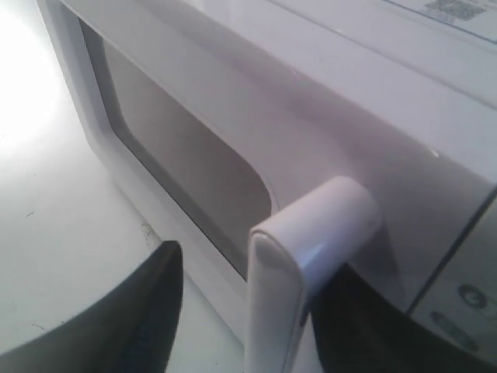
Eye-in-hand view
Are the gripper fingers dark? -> Yes, they're dark.
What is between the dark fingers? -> The glossy white curved piece
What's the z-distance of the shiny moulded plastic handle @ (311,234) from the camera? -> 8.8 cm
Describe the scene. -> A close-up, tilted view shows a pale appliance-like object with a recessed grey panel and a glossy, curved white piece sticking out from it. Two dark, blurry gripper fingers reach in from the bottom edge, on either side of the white piece. A plain pale surface fills the left side.
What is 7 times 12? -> 7 times 12 is 84.
